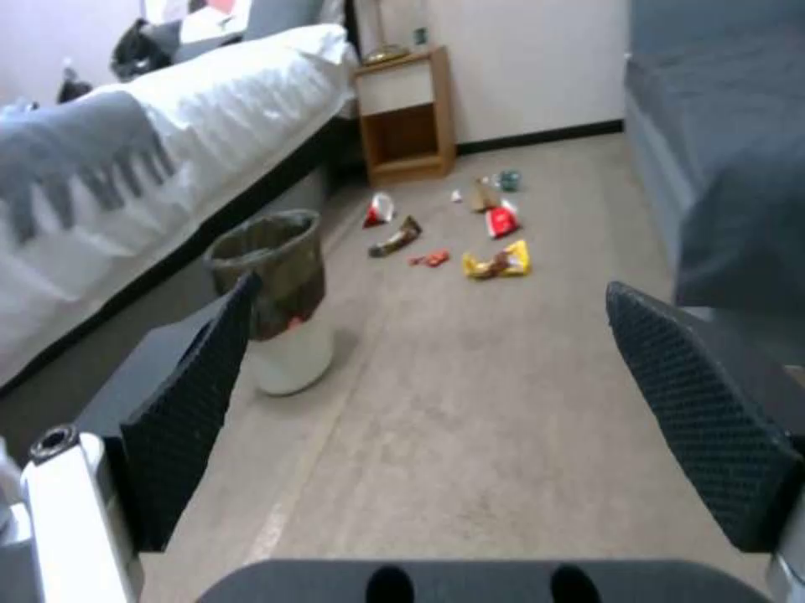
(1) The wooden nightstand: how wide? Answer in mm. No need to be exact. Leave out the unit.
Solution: 436
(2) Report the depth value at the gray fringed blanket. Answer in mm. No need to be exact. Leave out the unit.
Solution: 899
